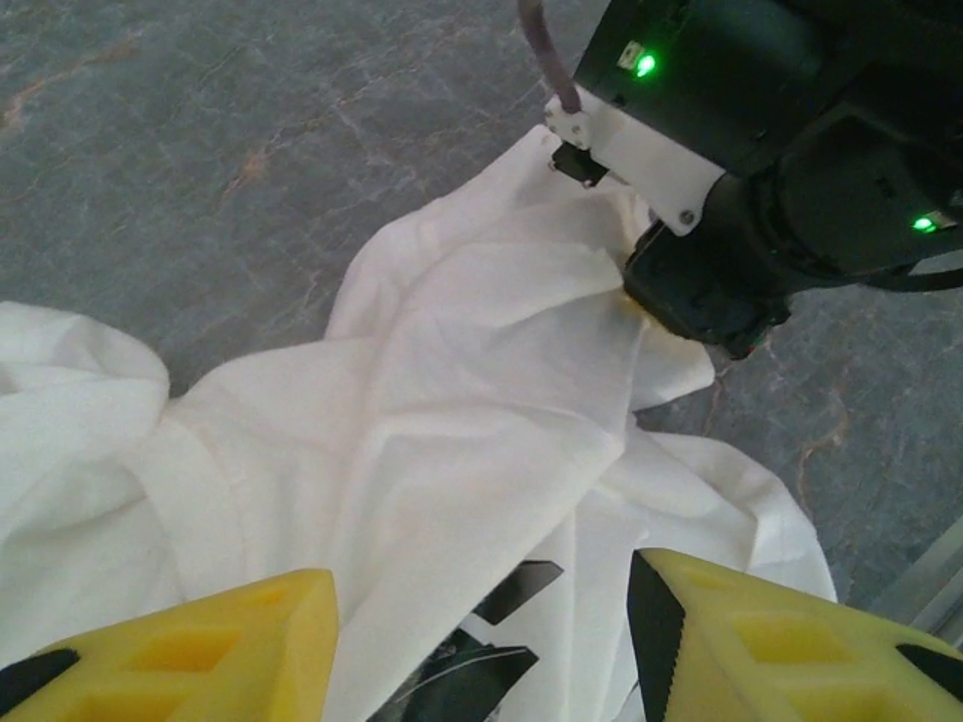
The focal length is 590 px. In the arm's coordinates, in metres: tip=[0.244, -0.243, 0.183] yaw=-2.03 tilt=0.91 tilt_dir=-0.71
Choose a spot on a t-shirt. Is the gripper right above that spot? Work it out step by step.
T-shirt: at (453, 376)
Going straight down, the gripper lands at: (391, 602)
Error right in the picture ~ 0.020 m
Error up in the picture ~ 0.079 m
Picture right, in the arm's axes = (cos(yaw), sin(yaw)) = (cos(-2.03), sin(-2.03)) = (-0.443, -0.896)
Picture up, in the arm's axes = (-sin(yaw), cos(yaw)) = (0.896, -0.443)
Move = error right * picture right + error up * picture up = 0.020 * (-0.443, -0.896) + 0.079 * (0.896, -0.443) = (0.062, -0.053) m
New position = tip + move = (0.244, -0.243) + (0.062, -0.053) = (0.306, -0.296) m
Distance to move = sqrt(0.062**2 + (-0.053)**2) = 0.082 m
Lined up (within 0.02 m)? 0.082 >= 0.02, so no
